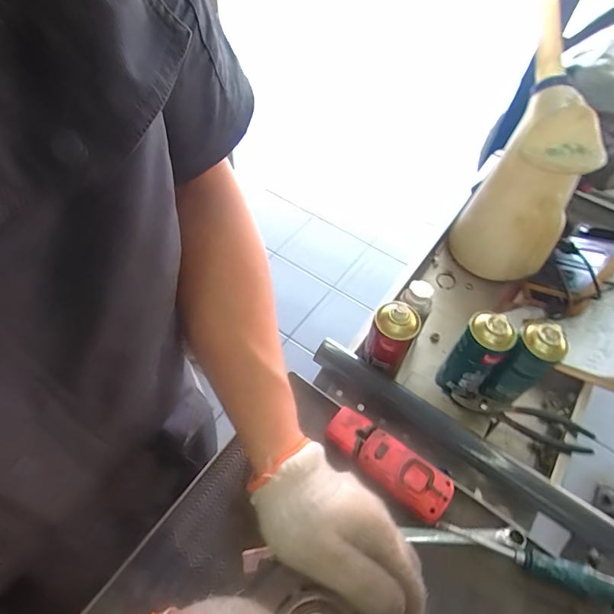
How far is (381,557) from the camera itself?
0.990 ft

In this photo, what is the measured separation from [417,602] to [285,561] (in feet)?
0.321

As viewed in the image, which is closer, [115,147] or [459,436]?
[115,147]

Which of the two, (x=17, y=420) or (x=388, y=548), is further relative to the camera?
(x=388, y=548)

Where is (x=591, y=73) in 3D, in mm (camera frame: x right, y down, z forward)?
(818, -671, 1239)

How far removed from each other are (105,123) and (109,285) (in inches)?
2.98

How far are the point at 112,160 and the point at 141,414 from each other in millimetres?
178

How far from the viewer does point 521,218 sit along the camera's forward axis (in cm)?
73.4

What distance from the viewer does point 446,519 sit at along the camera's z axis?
502 mm

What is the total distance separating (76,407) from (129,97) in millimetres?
165

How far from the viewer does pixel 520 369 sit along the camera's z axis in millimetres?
607

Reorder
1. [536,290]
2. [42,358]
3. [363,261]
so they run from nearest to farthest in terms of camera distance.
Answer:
1. [42,358]
2. [536,290]
3. [363,261]

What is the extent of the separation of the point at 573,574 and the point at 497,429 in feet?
0.818

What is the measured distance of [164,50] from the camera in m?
0.186

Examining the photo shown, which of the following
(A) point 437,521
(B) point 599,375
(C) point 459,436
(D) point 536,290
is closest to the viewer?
(A) point 437,521

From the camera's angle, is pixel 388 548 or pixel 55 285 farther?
pixel 388 548

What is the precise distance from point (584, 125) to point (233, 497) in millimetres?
735

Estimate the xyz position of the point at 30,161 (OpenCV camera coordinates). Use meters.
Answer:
(-0.109, -0.057, 0.170)

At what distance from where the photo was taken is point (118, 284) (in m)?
0.216

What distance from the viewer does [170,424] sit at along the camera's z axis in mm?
422

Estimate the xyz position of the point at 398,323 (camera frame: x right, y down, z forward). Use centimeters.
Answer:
(12.2, 2.1, 57.2)

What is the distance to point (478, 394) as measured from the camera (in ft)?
2.179

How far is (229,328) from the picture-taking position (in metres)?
0.330
